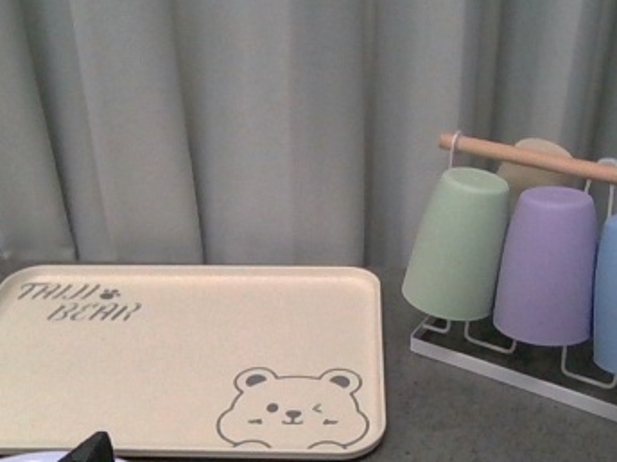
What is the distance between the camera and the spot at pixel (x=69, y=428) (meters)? The spot at pixel (x=69, y=428) sits about 0.553 meters away.
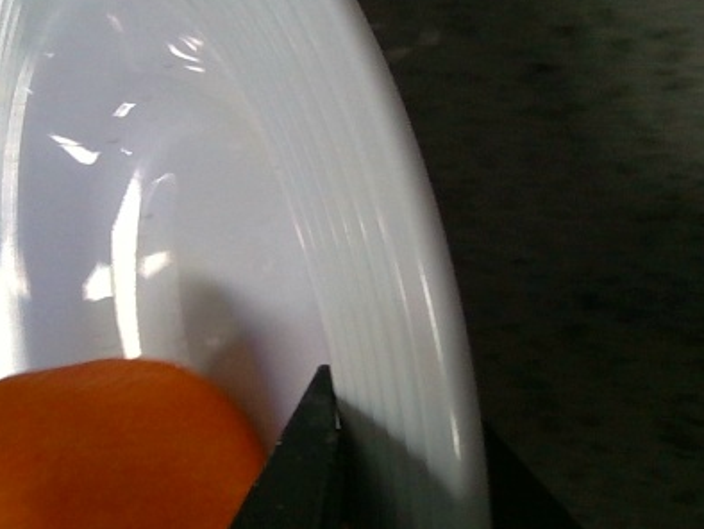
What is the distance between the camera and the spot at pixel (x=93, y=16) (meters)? The spot at pixel (x=93, y=16) sits about 0.152 meters away.
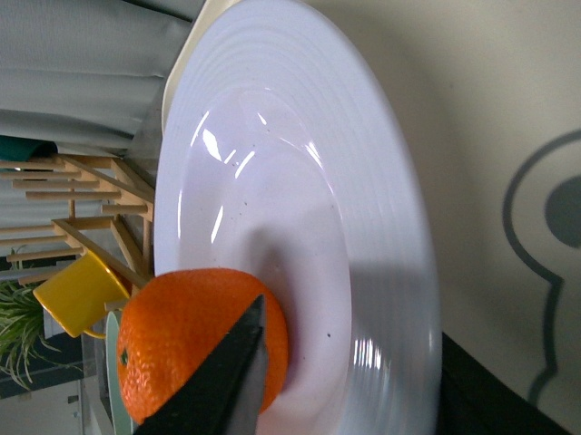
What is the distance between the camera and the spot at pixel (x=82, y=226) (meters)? The spot at pixel (x=82, y=226) sits about 0.579 meters away.
